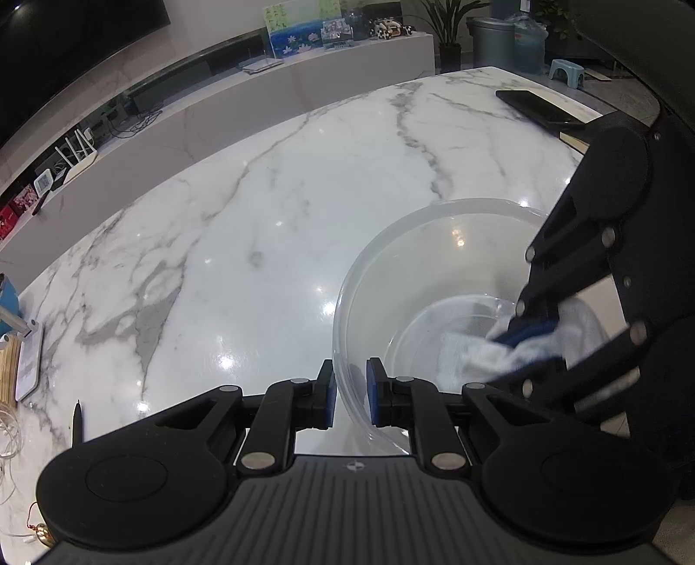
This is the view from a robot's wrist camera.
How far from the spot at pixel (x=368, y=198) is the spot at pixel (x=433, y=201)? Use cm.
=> ~6.3 centimetres.
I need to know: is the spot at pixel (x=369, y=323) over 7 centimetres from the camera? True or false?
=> True.
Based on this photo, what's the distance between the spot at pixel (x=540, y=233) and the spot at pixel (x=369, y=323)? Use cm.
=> ~10.3 centimetres.
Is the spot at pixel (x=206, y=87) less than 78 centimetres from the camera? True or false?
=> False.
